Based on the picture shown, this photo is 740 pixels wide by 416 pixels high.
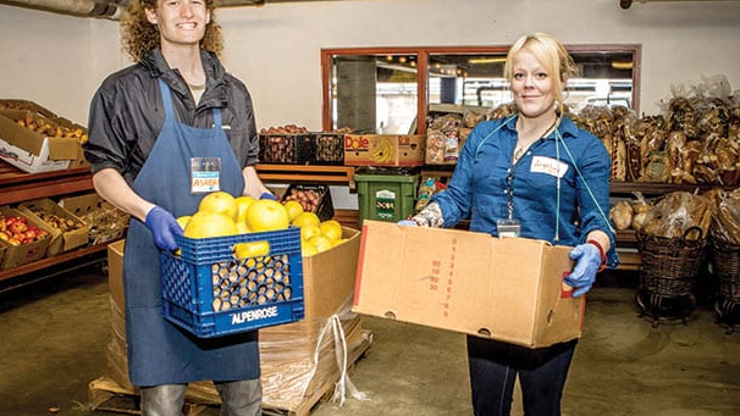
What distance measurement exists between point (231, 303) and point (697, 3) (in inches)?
254

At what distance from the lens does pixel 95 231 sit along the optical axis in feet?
20.7

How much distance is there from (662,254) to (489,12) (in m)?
3.30

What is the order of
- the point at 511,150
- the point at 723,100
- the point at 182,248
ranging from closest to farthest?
the point at 182,248 → the point at 511,150 → the point at 723,100

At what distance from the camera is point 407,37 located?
7.56 meters

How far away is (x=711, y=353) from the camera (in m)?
4.61

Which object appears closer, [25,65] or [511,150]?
[511,150]

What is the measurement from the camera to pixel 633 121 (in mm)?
6304

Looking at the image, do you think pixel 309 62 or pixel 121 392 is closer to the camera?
pixel 121 392

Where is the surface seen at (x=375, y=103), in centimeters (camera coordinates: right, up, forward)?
(7, 128, 880)

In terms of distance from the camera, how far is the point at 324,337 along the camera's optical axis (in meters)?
3.51

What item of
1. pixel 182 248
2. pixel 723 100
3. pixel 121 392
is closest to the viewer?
pixel 182 248

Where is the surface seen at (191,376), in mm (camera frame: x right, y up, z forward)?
(-549, -517, 2211)

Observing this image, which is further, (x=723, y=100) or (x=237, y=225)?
(x=723, y=100)

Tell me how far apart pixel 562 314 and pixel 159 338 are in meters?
1.16

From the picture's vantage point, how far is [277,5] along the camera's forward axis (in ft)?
25.8

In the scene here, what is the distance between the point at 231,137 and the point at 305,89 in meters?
5.66

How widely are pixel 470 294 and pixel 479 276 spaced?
0.06 m

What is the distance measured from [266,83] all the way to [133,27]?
5.71 m

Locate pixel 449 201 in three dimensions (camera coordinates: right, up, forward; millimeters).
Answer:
(257, 20, 2340)

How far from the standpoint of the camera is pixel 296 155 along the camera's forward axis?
7.28 meters

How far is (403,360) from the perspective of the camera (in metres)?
4.38

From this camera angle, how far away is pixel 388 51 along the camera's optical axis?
7.59m
